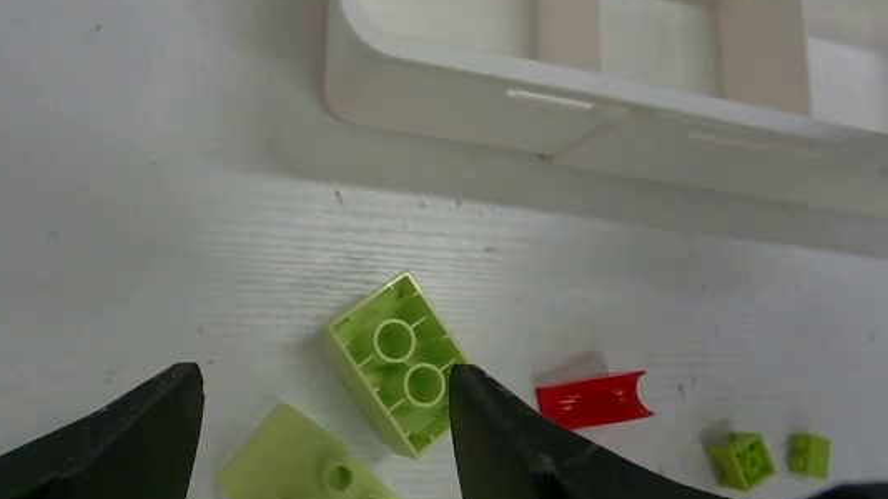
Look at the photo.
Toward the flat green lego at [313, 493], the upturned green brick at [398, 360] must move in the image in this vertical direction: down.
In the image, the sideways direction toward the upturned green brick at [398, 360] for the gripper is right.
